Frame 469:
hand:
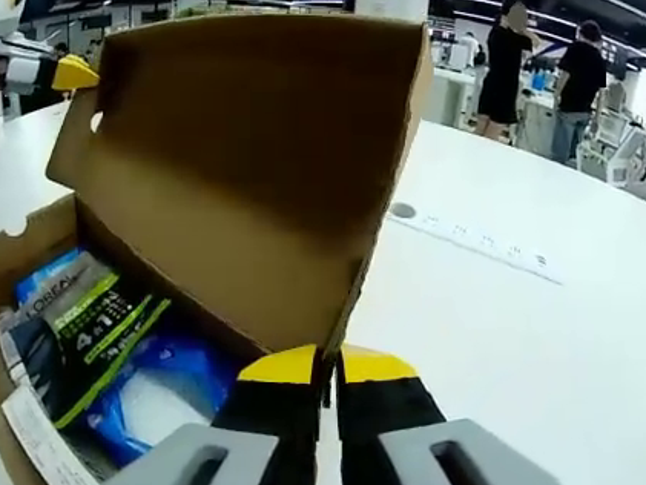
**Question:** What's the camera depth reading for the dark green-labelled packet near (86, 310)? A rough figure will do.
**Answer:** Its depth is about 190mm.

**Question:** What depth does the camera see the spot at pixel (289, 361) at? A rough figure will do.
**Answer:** That's 102mm.

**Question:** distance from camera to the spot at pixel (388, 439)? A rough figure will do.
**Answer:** 60mm.

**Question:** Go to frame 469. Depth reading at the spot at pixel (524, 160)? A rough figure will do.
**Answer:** The camera is 706mm from the spot at pixel (524, 160).

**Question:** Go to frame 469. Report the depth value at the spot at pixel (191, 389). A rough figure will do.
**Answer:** I'd say 163mm.

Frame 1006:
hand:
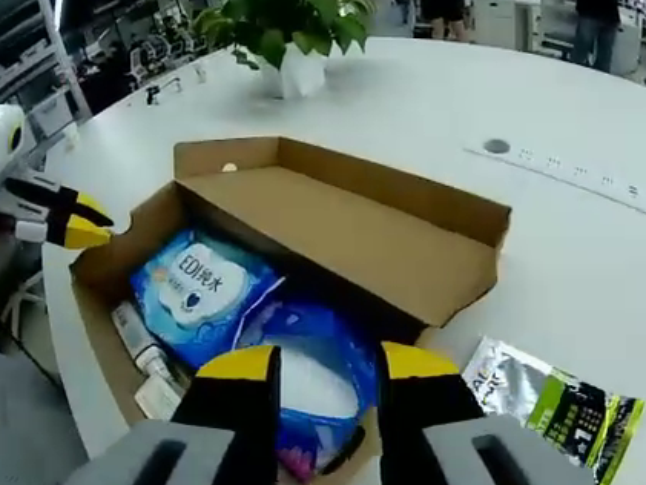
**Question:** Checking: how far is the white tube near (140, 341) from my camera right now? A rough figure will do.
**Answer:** About 247mm.

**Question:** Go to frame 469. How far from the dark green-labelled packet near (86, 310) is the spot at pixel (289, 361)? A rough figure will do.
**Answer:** Roughly 186mm in a straight line.

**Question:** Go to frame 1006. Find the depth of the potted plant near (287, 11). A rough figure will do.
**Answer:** I'd estimate 484mm.

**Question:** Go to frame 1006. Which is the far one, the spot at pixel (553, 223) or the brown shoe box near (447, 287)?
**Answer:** The spot at pixel (553, 223) is farther.

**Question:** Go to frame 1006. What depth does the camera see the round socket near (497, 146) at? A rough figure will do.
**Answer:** Somewhere near 387mm.

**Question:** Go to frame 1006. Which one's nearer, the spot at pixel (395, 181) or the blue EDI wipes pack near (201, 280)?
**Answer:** The blue EDI wipes pack near (201, 280), by the look of it.

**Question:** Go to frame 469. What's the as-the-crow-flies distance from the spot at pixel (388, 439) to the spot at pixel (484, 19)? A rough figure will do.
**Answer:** approx 7093mm

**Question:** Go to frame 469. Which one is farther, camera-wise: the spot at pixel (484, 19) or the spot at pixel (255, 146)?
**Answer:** The spot at pixel (484, 19) is deeper.

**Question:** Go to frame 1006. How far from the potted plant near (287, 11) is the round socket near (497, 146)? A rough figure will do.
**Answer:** roughly 440mm

